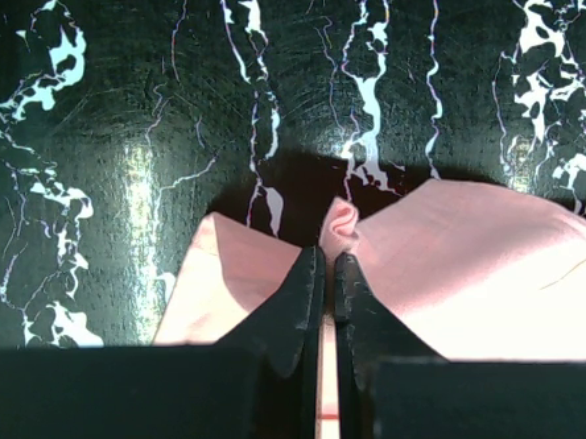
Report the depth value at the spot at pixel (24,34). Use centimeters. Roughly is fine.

25 cm, roughly.

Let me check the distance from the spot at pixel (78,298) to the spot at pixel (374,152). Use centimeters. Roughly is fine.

Just about 18 cm.

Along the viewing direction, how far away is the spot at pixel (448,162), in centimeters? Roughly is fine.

Somewhere near 29 cm.

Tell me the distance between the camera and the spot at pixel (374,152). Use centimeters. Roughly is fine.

I'd estimate 28 cm.

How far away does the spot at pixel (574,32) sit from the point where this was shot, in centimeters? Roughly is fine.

It's about 27 cm away.

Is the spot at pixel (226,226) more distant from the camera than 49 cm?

no

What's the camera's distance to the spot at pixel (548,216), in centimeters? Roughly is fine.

About 29 cm.

